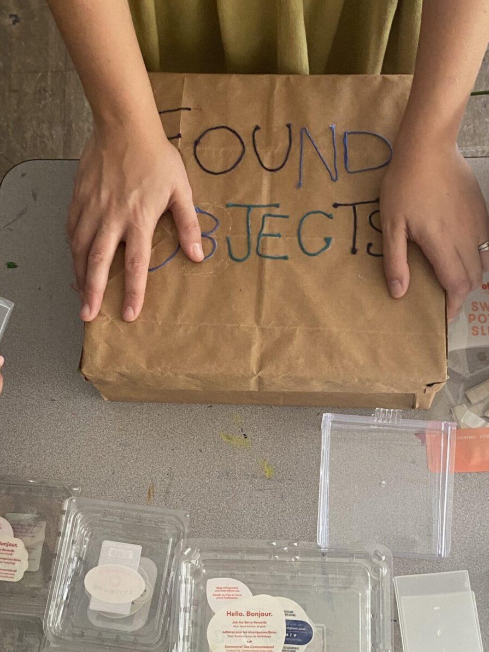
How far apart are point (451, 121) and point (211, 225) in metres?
0.28

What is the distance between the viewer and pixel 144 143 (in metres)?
0.88

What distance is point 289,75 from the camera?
0.97 meters

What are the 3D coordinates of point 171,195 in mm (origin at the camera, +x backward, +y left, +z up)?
(-868, 80, 140)

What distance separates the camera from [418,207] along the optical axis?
0.85 metres

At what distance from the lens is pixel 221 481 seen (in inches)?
36.7

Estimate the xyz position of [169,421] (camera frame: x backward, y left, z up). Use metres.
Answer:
(-0.96, 0.09, -0.12)

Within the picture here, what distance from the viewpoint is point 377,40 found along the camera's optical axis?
104cm

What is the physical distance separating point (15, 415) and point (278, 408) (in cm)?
33

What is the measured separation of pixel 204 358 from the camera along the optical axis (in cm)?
82

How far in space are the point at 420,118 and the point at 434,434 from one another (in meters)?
0.36

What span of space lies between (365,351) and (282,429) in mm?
189

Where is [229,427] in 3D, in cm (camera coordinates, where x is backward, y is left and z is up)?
(-96, 2, -13)

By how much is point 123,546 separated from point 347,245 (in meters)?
0.43

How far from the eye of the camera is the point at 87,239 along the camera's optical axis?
888mm

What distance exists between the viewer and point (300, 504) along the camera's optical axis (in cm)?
92

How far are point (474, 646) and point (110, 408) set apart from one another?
0.51 metres

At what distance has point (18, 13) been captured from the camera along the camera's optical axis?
2.08 metres
